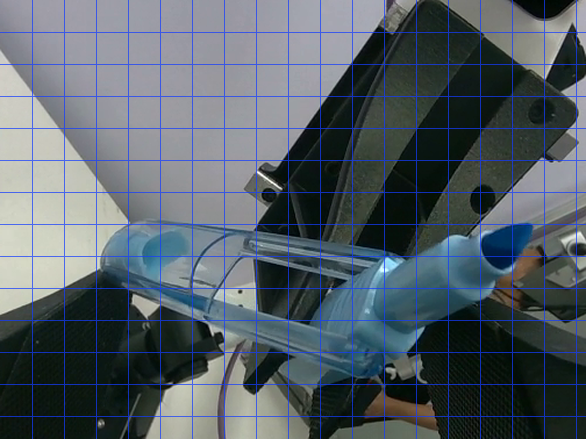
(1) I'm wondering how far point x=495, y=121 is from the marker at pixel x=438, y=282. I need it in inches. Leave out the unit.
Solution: 3.3
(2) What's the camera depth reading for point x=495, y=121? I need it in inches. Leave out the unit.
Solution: 5.3
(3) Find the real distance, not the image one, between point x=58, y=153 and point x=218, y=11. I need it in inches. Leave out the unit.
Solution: 12.5
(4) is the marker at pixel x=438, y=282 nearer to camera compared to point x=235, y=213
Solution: Yes
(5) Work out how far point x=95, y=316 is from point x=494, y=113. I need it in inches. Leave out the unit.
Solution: 5.1
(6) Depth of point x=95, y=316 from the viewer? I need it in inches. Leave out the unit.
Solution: 4.8
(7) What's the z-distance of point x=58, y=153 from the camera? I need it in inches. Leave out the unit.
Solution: 26.1
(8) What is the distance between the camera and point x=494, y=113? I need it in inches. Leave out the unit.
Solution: 5.3
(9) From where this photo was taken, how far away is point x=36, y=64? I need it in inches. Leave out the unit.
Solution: 27.3
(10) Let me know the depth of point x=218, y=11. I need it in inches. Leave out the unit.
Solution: 26.3
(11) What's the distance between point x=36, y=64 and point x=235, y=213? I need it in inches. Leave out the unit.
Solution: 15.3
